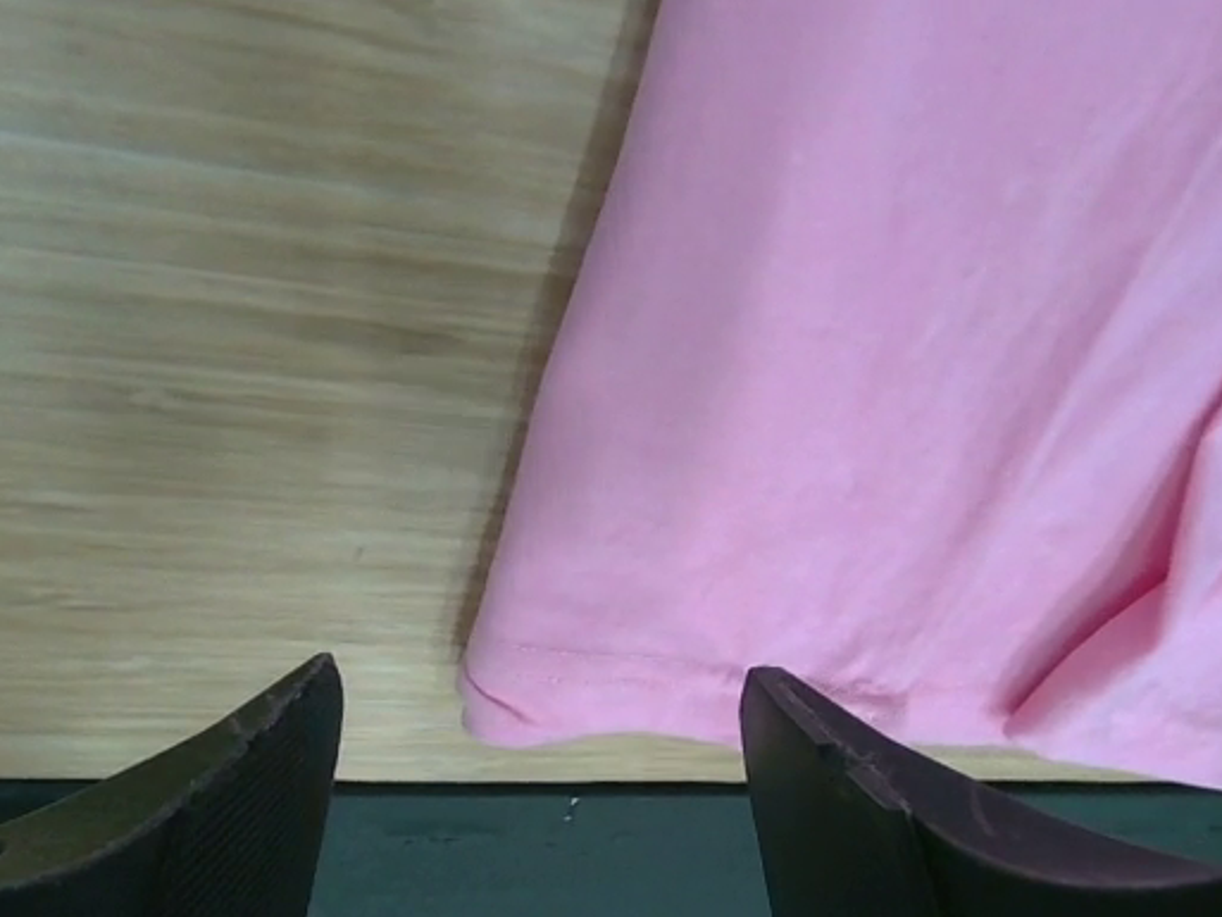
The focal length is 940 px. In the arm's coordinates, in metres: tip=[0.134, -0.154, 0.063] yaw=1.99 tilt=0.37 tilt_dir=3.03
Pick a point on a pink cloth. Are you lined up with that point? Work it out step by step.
Pink cloth: pixel (934, 403)
Spot straight below the gripper: (502, 522)
Gap right in the picture ≈ 0.092 m
Gap up in the picture ≈ 0.020 m
Picture right, in the arm's axes = (cos(yaw), sin(yaw)) = (cos(1.99), sin(1.99)) = (-0.407, 0.913)
Picture up, in the arm's axes = (-sin(yaw), cos(yaw)) = (-0.913, -0.407)
Move = gap right × picture right + gap up × picture up = 0.092 × (-0.407, 0.913) + 0.020 × (-0.913, -0.407) = (-0.056, 0.076) m
Goal = tip + move = (0.134, -0.154) + (-0.056, 0.076) = (0.078, -0.078) m
Distance to move = √((-0.056)² + 0.076²) = 0.094 m
Lined up (within 0.02 m)? 0.094 ≥ 0.02, so no
